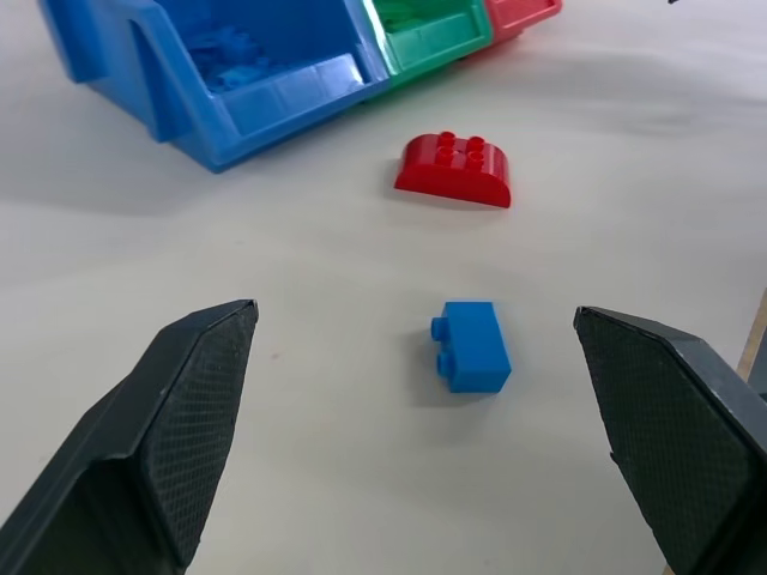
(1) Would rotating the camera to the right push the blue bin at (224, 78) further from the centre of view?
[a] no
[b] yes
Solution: [b]
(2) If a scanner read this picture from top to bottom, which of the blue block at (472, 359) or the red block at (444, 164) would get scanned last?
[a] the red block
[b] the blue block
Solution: [b]
